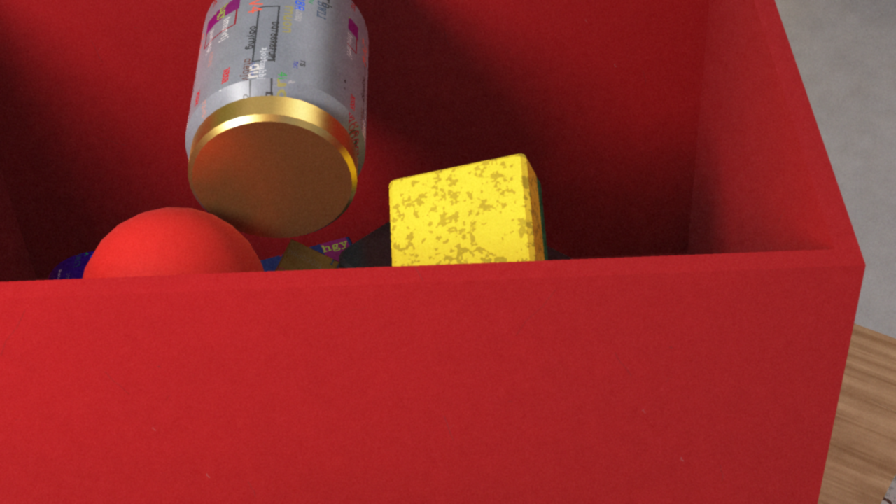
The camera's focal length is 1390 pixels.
line length the spot at pixel [250, 157] to the jar near [278, 114] (mm):
24
the jar near [278, 114] camera range (mm):
534
camera proximity the spot at pixel [318, 239] vs the spot at pixel [514, 299]:
spot at pixel [514, 299]
depth of the spot at pixel [401, 344] (mm):
460
range to the spot at pixel [250, 157] (mm):
547
farthest of the spot at pixel [645, 156] and the spot at pixel [83, 418]:
spot at pixel [645, 156]
the spot at pixel [696, 162] depth value (mm):
723
